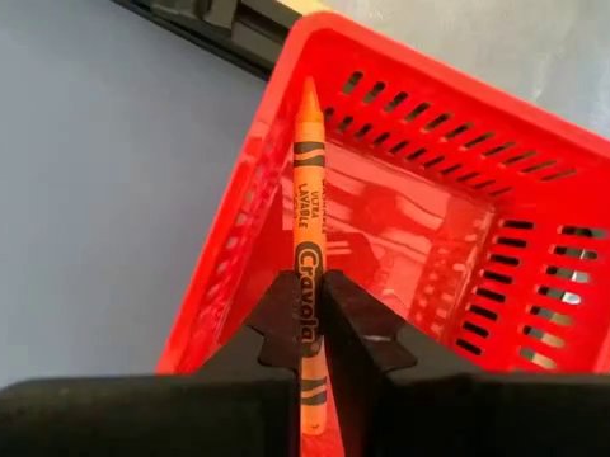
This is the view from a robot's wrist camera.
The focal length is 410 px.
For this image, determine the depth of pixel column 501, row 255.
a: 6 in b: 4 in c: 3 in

a: 6 in

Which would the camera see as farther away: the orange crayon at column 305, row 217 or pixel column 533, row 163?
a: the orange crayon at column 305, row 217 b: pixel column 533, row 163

b: pixel column 533, row 163

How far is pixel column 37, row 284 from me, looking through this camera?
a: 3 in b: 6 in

b: 6 in

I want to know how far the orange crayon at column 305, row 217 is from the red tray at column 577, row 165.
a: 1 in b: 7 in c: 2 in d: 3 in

d: 3 in

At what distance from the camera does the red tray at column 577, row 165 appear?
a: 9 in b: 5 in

b: 5 in

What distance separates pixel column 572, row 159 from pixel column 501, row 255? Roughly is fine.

2 in

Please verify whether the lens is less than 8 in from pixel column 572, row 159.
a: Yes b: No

a: Yes

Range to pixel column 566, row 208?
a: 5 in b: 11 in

a: 5 in

